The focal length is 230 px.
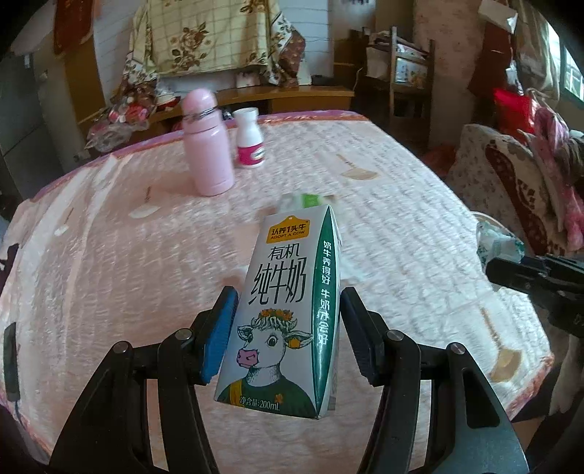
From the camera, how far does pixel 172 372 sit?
55mm

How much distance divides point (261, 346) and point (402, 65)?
158.0 centimetres

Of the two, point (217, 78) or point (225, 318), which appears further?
point (217, 78)

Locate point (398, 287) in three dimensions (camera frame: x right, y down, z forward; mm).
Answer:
(119, 54, 222)

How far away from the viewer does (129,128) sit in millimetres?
982

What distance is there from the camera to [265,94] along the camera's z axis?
45.74 inches

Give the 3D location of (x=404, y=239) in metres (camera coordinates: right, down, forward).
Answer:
(0.152, 0.002, 0.269)

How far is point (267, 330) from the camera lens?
91 millimetres

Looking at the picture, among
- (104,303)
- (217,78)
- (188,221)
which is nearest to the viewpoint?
(104,303)

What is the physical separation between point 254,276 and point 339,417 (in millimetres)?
142

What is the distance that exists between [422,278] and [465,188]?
0.89 m

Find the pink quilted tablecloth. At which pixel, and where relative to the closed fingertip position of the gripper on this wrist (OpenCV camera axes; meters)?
[109,255], offset (-0.274, -0.008, 0.130)

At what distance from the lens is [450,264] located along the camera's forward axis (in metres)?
0.24

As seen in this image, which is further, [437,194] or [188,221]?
[437,194]

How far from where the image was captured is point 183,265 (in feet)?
0.82

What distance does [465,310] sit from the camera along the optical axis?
191 millimetres

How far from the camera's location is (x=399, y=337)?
72mm

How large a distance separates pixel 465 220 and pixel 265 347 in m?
0.38
